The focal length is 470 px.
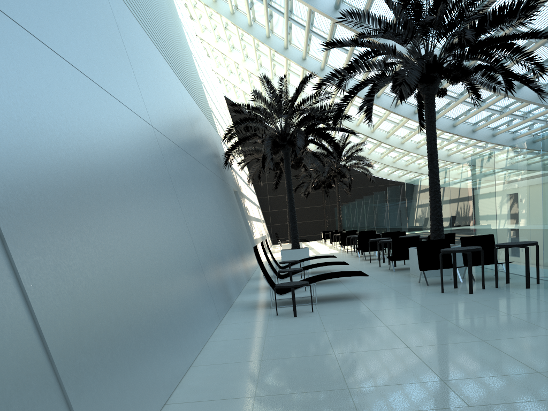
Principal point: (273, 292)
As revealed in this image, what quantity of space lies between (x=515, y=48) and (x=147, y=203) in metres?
9.18

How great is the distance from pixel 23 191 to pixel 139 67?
580cm

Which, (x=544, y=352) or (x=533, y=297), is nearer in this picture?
(x=544, y=352)

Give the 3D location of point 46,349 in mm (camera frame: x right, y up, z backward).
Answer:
(-1298, -327, -2659)

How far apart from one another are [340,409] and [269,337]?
8.98 ft

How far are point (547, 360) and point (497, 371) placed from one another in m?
0.56

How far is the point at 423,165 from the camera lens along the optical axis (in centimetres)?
3279

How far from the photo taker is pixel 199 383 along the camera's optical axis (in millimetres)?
4617

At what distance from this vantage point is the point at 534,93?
15784 mm

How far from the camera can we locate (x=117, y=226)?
437 centimetres

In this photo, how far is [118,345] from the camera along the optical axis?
141 inches

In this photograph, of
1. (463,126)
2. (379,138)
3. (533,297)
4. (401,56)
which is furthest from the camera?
(379,138)

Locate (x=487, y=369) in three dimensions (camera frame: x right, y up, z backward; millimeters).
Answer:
(1930, -699, -4223)

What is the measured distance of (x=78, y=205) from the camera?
12.0 feet

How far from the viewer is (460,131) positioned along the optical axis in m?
21.8

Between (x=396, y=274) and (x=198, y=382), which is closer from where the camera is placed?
(x=198, y=382)

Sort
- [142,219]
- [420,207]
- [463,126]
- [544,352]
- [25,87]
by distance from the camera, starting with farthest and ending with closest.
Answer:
[463,126] → [420,207] → [142,219] → [544,352] → [25,87]

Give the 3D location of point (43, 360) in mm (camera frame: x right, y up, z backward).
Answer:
(-1287, -380, -2600)

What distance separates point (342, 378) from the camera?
14.4 ft

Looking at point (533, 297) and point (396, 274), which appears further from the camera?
point (396, 274)

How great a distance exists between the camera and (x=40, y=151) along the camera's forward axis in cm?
333

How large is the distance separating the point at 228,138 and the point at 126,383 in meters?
14.1

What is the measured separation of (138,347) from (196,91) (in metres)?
14.7
